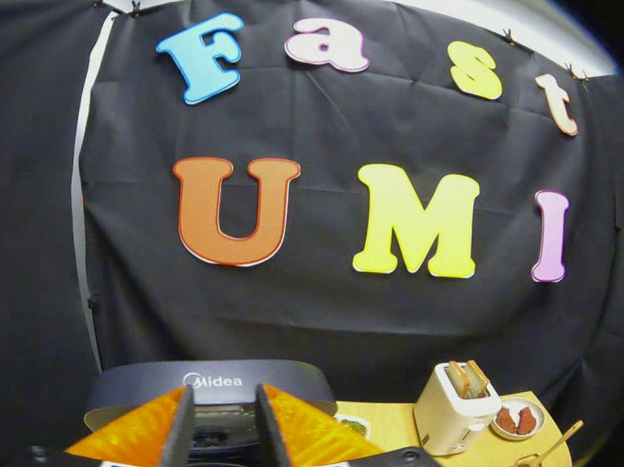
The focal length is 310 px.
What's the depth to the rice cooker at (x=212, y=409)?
5.7 inches.
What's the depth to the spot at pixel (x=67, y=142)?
22.2 inches.
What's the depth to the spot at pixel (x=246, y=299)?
28.2 inches.
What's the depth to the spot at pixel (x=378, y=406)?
24.0 inches.
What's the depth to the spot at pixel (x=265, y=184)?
28.3 inches.
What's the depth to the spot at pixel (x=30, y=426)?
14.8 inches.
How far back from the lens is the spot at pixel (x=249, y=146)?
28.1 inches.
